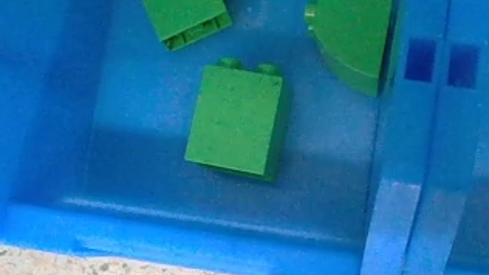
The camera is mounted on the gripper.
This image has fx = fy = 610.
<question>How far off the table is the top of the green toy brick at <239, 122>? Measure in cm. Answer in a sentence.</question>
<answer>The top of the green toy brick at <239, 122> is 3.6cm above the table.</answer>
